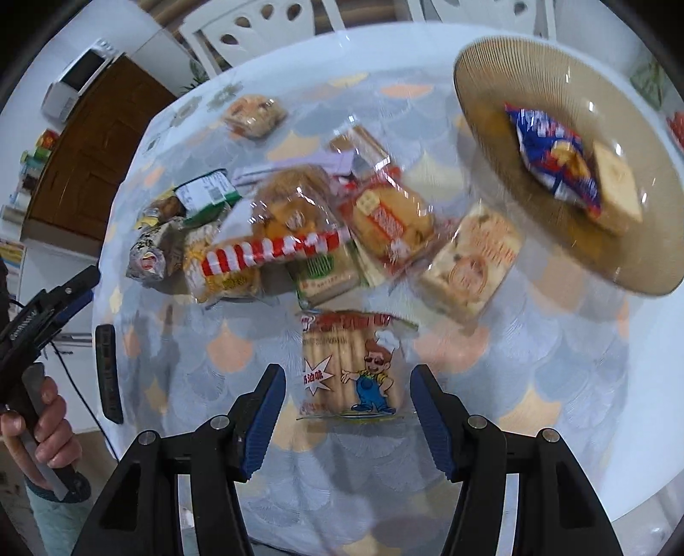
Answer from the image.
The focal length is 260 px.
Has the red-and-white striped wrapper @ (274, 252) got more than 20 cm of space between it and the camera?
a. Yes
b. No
b.

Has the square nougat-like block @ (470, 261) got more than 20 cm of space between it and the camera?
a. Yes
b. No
b.

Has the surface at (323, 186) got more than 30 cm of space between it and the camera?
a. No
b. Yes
a.

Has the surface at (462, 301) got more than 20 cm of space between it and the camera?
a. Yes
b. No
b.

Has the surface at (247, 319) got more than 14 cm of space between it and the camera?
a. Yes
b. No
a.

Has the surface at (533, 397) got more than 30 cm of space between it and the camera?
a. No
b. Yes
a.

